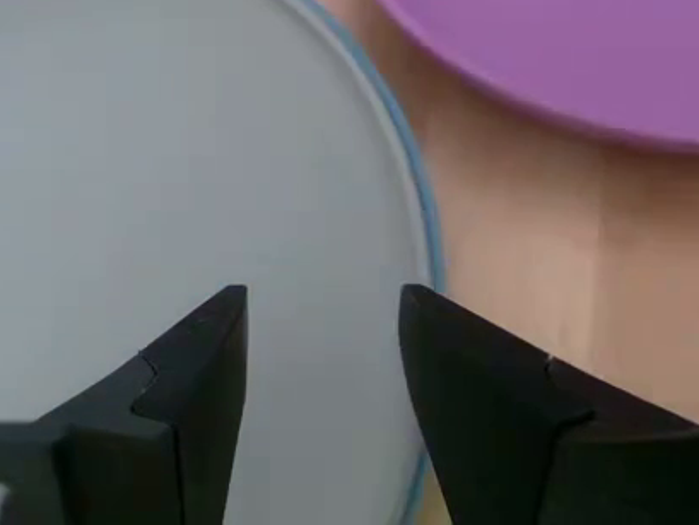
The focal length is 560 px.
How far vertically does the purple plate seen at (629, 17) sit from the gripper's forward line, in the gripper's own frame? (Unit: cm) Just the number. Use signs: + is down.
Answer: -5.7
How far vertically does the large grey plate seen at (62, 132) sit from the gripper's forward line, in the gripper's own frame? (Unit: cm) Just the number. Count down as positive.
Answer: -2.4
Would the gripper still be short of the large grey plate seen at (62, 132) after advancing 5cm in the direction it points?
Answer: Yes
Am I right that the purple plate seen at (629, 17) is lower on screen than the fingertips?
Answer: No
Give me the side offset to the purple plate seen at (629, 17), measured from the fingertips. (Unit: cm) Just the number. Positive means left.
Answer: -9.4
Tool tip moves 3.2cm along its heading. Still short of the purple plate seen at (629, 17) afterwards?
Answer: Yes
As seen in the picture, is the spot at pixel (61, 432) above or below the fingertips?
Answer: Below
